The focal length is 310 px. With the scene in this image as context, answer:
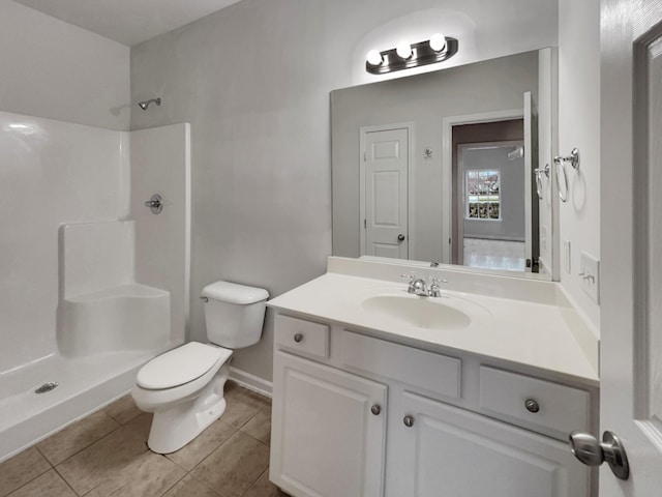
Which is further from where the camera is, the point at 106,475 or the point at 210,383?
the point at 210,383

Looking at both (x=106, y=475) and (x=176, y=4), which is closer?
(x=106, y=475)

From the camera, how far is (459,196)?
1.42 meters

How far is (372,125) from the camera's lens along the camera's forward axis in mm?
1582

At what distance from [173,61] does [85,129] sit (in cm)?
80

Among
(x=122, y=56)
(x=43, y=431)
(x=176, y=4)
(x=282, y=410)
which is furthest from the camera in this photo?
(x=122, y=56)

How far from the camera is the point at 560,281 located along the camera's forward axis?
3.97 ft

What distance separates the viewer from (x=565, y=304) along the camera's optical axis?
3.57ft

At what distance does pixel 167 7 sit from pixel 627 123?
2.54 m

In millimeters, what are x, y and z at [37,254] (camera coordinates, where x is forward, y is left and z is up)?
(2064, 1928, -37)

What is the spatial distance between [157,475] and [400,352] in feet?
4.32

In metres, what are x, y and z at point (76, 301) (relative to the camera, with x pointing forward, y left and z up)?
(2.15, 1.75, -0.36)

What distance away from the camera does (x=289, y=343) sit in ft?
4.02

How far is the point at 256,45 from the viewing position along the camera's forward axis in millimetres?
1897

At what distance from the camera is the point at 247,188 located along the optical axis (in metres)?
1.99

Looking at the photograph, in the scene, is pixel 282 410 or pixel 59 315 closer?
pixel 282 410

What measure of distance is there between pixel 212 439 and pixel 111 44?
113 inches

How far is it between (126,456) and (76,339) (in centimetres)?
104

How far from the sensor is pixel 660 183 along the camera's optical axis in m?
0.37

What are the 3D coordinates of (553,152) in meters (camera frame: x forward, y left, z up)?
(1.19, -0.84, 0.36)

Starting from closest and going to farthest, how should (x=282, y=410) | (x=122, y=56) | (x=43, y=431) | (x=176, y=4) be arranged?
(x=282, y=410) → (x=43, y=431) → (x=176, y=4) → (x=122, y=56)

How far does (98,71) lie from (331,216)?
217 centimetres

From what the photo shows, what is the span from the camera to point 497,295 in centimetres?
133
